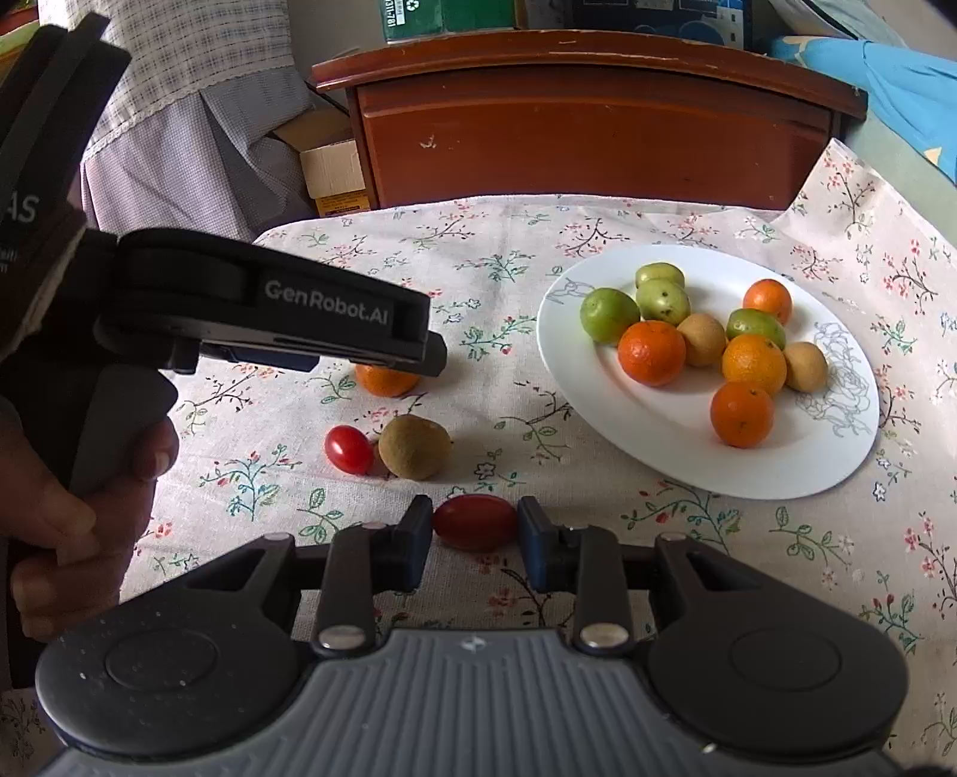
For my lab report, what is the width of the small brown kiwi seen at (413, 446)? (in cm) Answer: Approximately 2.9 centimeters.
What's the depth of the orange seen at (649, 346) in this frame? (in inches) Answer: Approximately 7.6 inches.
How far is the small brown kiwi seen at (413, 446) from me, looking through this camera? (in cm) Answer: Approximately 17.7 centimeters.
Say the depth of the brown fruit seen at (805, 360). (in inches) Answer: Approximately 7.0 inches.
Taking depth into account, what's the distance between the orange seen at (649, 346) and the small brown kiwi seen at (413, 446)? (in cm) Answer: Approximately 11.4 centimeters.
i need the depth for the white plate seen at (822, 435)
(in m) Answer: Approximately 0.164 meters.
